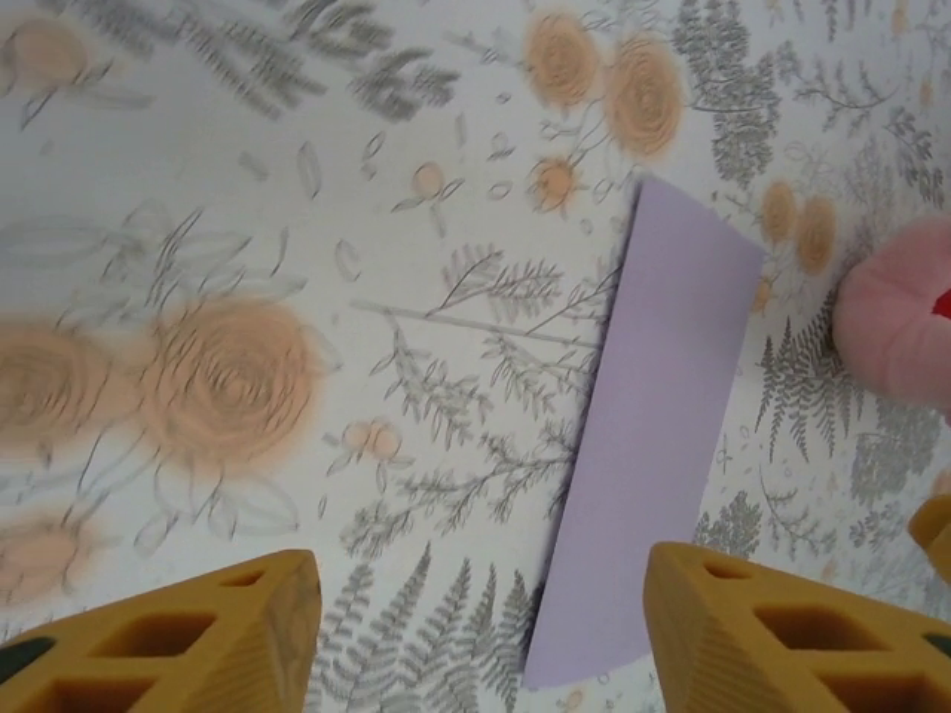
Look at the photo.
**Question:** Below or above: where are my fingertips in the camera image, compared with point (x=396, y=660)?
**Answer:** Above

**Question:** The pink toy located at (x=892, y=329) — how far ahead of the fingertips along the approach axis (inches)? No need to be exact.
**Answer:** 8 inches

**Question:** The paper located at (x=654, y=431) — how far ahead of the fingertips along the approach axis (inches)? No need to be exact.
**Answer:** 6 inches

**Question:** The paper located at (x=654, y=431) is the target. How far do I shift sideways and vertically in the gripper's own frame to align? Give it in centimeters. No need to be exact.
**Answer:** Right: 8 centimeters; down: 6 centimeters

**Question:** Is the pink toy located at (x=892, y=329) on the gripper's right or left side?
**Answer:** Right

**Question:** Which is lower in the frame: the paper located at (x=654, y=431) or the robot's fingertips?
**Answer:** The robot's fingertips

